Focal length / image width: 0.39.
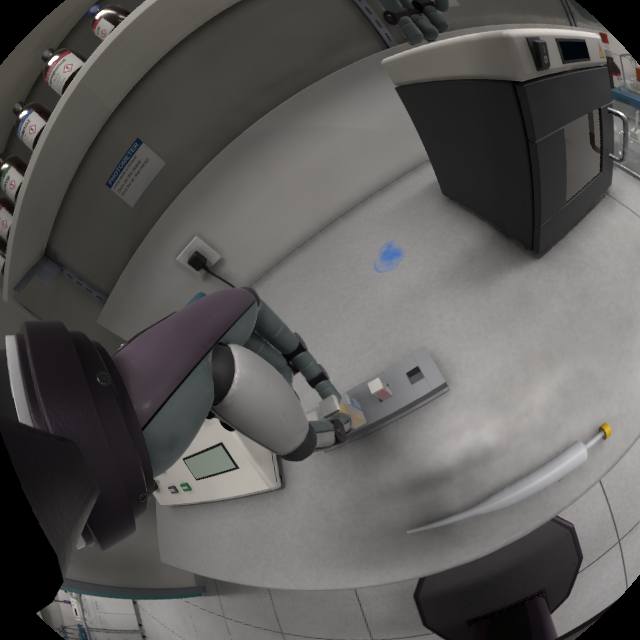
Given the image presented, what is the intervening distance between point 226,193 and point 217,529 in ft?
2.17

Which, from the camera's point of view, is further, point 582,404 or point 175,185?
point 175,185

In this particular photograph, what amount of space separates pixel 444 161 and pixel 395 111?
0.24m

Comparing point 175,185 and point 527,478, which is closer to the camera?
point 527,478

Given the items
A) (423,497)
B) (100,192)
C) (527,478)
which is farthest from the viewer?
(100,192)

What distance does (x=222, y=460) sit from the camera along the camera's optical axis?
284mm

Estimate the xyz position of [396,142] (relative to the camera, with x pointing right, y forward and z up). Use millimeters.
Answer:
(177, 449, 411)

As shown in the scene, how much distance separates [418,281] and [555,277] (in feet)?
0.67

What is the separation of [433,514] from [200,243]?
2.098 feet

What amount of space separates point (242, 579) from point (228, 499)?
0.15 metres

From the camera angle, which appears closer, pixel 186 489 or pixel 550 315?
pixel 550 315

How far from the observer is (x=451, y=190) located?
34.6 centimetres

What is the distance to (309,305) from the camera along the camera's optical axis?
0.46m

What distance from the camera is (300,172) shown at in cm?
46.6

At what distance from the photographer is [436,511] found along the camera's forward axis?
17.7 centimetres

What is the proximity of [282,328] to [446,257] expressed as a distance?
11.66 inches

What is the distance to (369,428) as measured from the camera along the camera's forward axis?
26.3 centimetres

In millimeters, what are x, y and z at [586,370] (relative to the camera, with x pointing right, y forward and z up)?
(281, 145, -53)

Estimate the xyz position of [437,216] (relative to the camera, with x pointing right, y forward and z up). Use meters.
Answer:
(0.211, 0.381, 0.186)

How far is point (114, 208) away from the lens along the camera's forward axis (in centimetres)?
44.1

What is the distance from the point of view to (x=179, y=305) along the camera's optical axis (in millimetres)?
619

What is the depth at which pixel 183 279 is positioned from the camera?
0.57 m

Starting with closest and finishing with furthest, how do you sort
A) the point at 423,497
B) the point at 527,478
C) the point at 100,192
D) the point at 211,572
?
the point at 527,478
the point at 423,497
the point at 211,572
the point at 100,192
